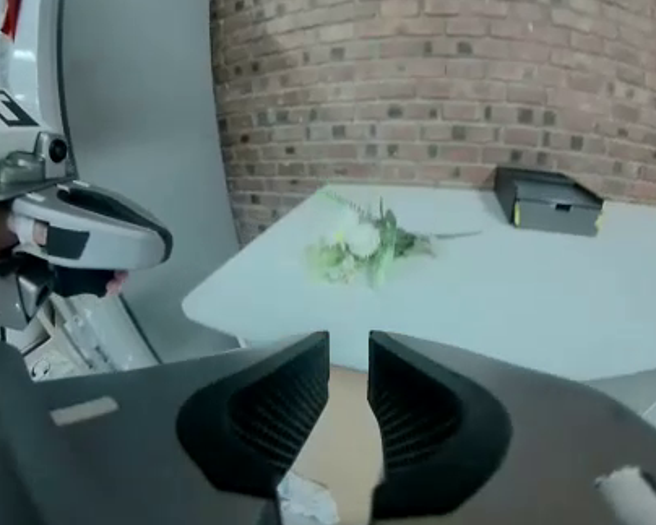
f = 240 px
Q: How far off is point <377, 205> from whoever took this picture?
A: It's roughly 23.8 in from the lens.
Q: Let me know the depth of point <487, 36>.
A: Maybe 15.4 in.
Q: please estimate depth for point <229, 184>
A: Maybe 37.3 in.
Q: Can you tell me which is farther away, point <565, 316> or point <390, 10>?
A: Point <390, 10> is farther.
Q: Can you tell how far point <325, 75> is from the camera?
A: Estimated at 23.7 in.
